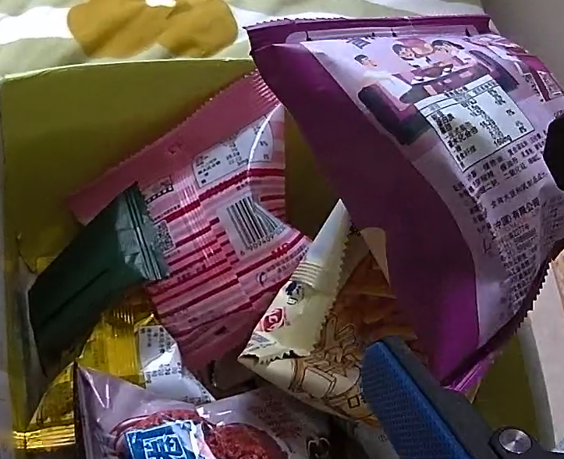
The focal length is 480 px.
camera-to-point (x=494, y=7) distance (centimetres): 117.1
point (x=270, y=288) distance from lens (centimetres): 20.6
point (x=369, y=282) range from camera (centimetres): 18.8
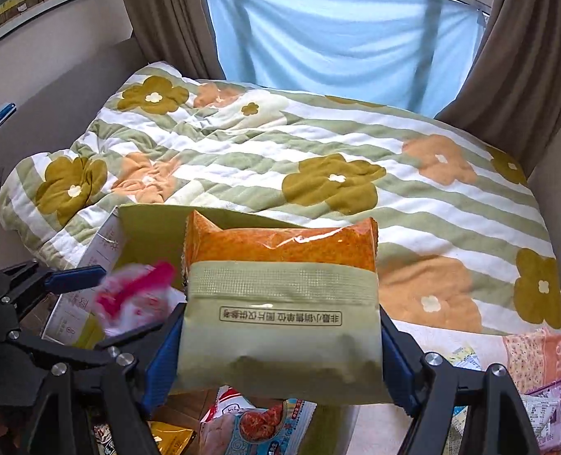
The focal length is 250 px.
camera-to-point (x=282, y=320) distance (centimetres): 8.4
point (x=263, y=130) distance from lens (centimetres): 83.0
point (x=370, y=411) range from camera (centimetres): 20.5
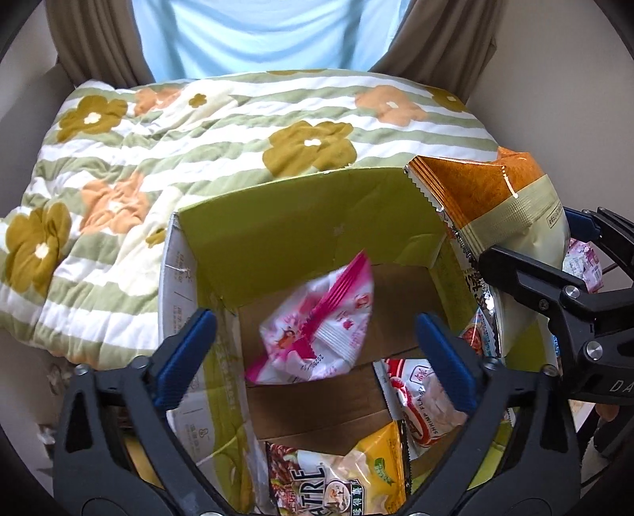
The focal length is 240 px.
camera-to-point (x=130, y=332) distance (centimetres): 34.0
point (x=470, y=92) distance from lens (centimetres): 96.0
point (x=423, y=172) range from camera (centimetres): 10.3
